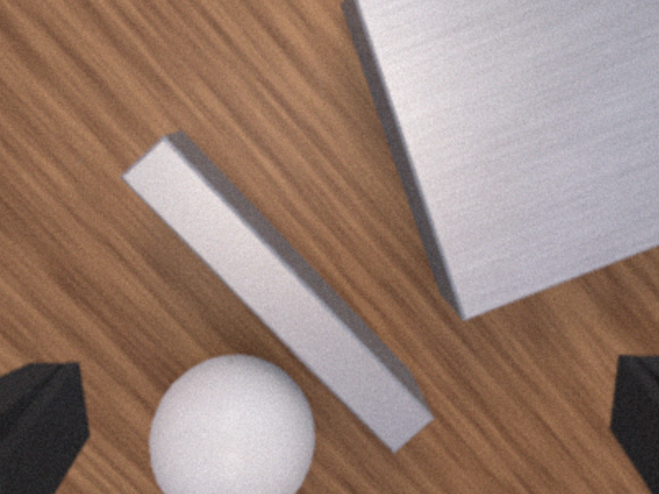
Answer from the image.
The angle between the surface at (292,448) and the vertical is 42 deg.
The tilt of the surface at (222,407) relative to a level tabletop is 48 deg.
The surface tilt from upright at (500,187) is 90 deg.
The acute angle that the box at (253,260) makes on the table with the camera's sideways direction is 48 deg.
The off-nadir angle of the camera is 13 deg.
